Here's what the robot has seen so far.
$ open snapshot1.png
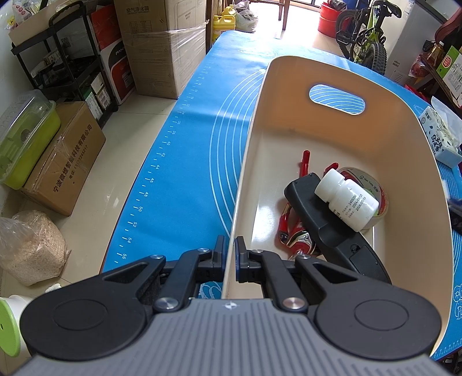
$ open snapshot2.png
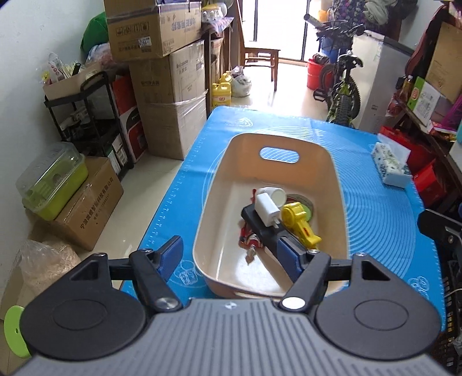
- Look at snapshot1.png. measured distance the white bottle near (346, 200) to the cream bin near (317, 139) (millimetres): 145
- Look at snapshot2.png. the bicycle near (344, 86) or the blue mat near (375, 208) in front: blue mat
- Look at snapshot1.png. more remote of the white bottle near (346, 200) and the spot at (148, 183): spot at (148, 183)
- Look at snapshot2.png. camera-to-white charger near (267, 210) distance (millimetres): 350
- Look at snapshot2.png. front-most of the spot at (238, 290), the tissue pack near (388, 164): spot at (238, 290)
